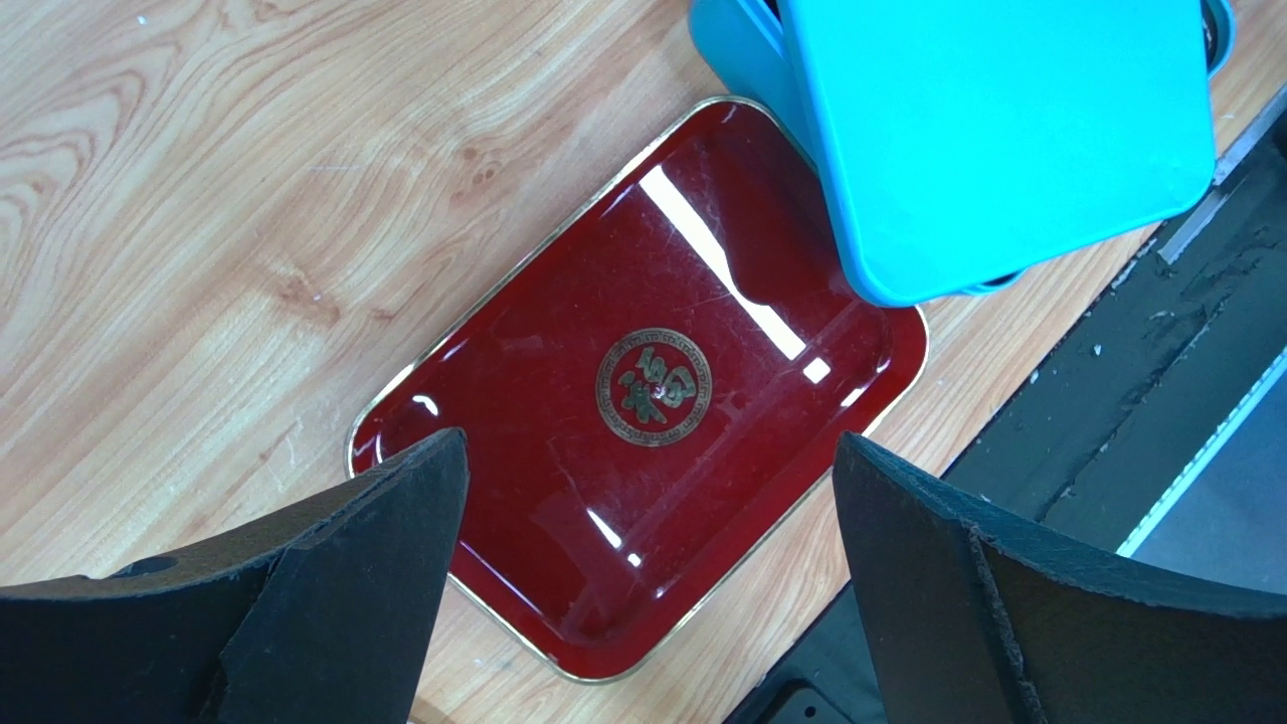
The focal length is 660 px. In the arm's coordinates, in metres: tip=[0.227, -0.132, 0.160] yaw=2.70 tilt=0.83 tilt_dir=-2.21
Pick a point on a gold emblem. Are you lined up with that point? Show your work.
Gold emblem: at (655, 370)
Where the gripper would land if lowered straight down: (582, 389)
Gap right in the image ≈ 0.034 m
Gap up in the image ≈ 0.008 m
Image right, in the arm's axes = (cos(yaw), sin(yaw)) = (cos(2.70), sin(2.70)) = (-0.904, 0.427)
Image up, in the arm's axes = (-sin(yaw), cos(yaw)) = (-0.427, -0.904)
Move = gap right · image right + gap up · image up = 0.034 · (-0.904, 0.427) + 0.008 · (-0.427, -0.904) = (-0.034, 0.007) m
New position = tip + move = (0.227, -0.132) + (-0.034, 0.007) = (0.193, -0.125) m
Length of the move = √((-0.034)² + 0.007²) = 0.035 m
Lined up (within 0.02 m)? 0.035 ≥ 0.02, so no
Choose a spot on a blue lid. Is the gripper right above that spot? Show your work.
Blue lid: at (1012, 134)
Where the gripper would land if lowered straight down: (582, 389)
Gap right in the image ≈ 0.158 m
Gap up in the image ≈ 0.103 m
Image right, in the arm's axes = (cos(yaw), sin(yaw)) = (cos(2.70), sin(2.70)) = (-0.904, 0.427)
Image up, in the arm's axes = (-sin(yaw), cos(yaw)) = (-0.427, -0.904)
Move = gap right · image right + gap up · image up = 0.158 · (-0.904, 0.427) + 0.103 · (-0.427, -0.904) = (-0.187, -0.026) m
New position = tip + move = (0.227, -0.132) + (-0.187, -0.026) = (0.040, -0.158) m
Length of the move = √((-0.187)² + (-0.026)²) = 0.189 m
Lined up (within 0.02 m)? 0.189 ≥ 0.02, so no
